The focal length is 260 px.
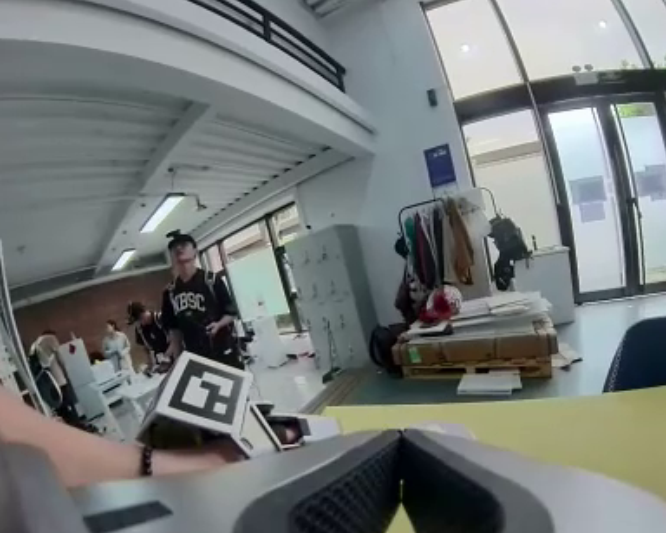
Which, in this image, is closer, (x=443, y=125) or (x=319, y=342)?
(x=443, y=125)

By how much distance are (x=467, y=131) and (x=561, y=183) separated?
127.9 cm

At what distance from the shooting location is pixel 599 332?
1.494m

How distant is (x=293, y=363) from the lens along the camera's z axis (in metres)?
4.219

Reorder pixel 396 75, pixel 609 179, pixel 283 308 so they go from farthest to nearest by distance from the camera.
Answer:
pixel 283 308 > pixel 396 75 > pixel 609 179

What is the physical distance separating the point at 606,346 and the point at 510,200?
6.341 feet

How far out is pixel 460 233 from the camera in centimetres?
223.2

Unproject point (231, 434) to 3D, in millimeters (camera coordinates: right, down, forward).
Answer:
(-85, 126, 182)

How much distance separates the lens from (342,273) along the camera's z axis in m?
3.203

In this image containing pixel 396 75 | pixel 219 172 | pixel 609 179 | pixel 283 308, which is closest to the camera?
pixel 609 179

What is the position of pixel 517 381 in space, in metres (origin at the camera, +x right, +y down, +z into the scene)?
(1.200, 0.752, 1.340)

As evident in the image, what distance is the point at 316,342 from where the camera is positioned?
11.849ft

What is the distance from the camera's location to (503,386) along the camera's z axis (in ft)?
4.423

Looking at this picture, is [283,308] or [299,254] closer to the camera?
[299,254]

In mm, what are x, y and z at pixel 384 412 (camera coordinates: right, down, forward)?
(101, 322, 519)

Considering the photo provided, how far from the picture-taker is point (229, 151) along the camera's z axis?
3.009 meters

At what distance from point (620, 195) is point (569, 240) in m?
0.818

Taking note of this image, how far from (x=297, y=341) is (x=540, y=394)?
11.798 ft

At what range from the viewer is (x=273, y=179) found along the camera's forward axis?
411.1 cm

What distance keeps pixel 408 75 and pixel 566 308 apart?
325.3cm

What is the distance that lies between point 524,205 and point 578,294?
1252 mm

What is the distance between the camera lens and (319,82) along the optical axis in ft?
7.624
